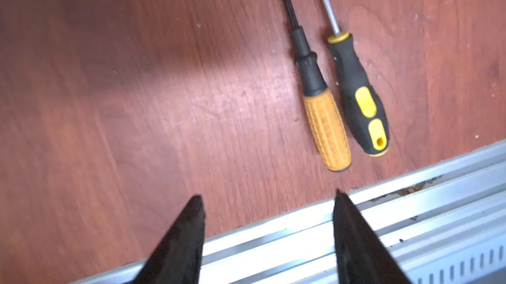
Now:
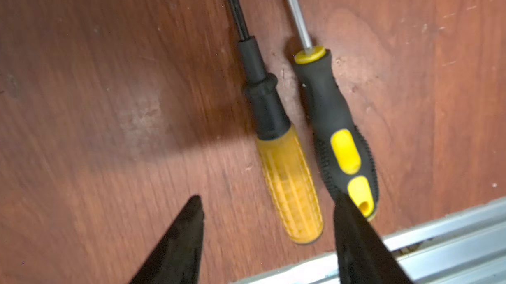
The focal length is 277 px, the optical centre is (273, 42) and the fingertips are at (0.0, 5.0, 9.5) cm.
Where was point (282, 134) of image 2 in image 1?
[321, 92]
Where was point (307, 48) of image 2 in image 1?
[336, 33]
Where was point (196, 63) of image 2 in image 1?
[262, 46]
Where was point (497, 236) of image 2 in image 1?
[482, 179]
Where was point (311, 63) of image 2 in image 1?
[339, 43]
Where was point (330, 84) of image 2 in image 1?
[352, 56]
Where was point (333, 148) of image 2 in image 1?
[357, 99]
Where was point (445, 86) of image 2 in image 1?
[433, 59]
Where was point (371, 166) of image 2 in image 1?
[383, 114]
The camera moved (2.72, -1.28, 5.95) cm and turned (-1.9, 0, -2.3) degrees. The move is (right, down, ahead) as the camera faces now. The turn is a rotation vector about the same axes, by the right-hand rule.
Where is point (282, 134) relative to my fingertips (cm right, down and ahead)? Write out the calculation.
In image 1: (321, 92)
Lens distortion: small
Corrected for the turn = (321, 92) rotated by (1.9, 0, 2.3) degrees = (319, 84)
Parallax in y = 84 - 134 = -50 px
Pixels from centre = 84 - 42 = 42 px
Depth = (focal length × move down - pixels from centre × move ahead) / parallax = (277 × (-1.28) - 42 × 5.95) / (-50) = (-354.56 - 249.9) / (-50) = -604.46 / (-50) = 12.1 cm
Right of the camera ≈ 0.4 cm
Down from the camera ≈ 3.8 cm
From the fingertips = (right, down, depth) - fingertips = (0.4, 3.8, 12.1) - (0.0, 5.0, 9.5) = (0.4, -1.2, 2.6) cm
Would the fingertips close on that exact spot? no
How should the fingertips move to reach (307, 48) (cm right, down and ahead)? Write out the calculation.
In image 1: (336, 33)
Lens distortion: small
Corrected for the turn = (336, 33) rotated by (1.9, 0, 2.3) degrees = (337, 26)
Parallax in x = 337 - 307 = 30 px
Pixels from centre = 337 - 273 = 64 px
Depth = (focal length × move right - pixels from centre × move ahead) / parallax = (277 × 2.72 - 64 × 5.95) / 30 = (753.44 - 380.8) / 30 = 372.64 / 30 = 12.4 cm
Right of the camera = (x - centre x) × depth / focal length = (307 - 273) × 12.4 / 277 = 1.5 cm
Down from the camera = (y - centre y) × depth / focal length = (48 - 42) × 12.4 / 277 = 0.3 cm
From the fingertips = (right, down, depth) - fingertips = (1.5, 0.3, 12.4) - (0.0, 5.0, 9.5) = (1.5, -4.7, 2.9) cm
Would the fingertips close on that exact spot? no
